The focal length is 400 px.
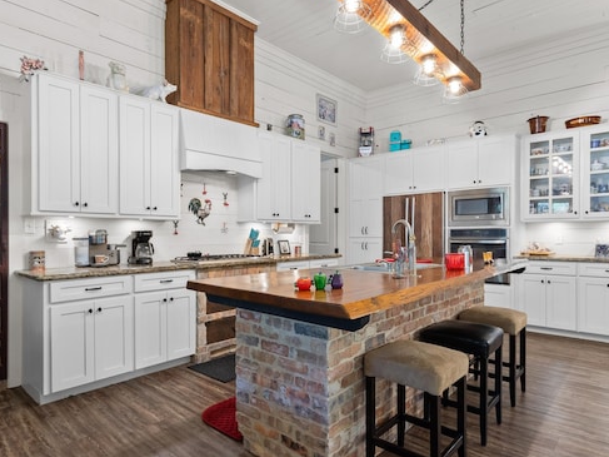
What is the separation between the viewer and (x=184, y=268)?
3.76m

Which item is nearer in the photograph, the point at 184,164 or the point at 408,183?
the point at 184,164

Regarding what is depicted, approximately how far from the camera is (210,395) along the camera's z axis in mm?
3144

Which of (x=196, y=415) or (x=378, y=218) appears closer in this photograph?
(x=196, y=415)

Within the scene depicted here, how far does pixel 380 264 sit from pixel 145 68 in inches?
125

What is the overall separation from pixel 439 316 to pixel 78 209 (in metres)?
3.07

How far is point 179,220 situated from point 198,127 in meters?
1.05

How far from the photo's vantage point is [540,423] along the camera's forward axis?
9.06 ft

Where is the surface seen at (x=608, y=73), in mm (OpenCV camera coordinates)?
(3775, -1929, 5195)

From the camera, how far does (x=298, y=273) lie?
8.97 ft

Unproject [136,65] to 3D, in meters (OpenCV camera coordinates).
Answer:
(-1.74, -1.68, 4.13)

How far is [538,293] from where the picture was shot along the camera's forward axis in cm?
518

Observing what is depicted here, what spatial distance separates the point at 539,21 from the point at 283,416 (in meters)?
5.47

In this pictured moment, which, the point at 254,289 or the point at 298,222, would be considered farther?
the point at 298,222

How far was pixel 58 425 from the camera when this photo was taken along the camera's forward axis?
262 centimetres

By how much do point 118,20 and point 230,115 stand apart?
4.71 ft

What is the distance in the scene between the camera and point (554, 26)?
5200 millimetres

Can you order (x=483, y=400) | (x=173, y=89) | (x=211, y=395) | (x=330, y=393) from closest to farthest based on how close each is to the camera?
(x=330, y=393) < (x=483, y=400) < (x=211, y=395) < (x=173, y=89)

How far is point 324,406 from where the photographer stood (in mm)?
1946

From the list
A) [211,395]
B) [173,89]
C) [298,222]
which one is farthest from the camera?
[298,222]

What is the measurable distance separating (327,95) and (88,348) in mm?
5121

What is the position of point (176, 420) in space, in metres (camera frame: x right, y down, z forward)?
(-0.88, 1.31, 2.71)

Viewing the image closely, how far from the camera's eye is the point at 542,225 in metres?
5.57
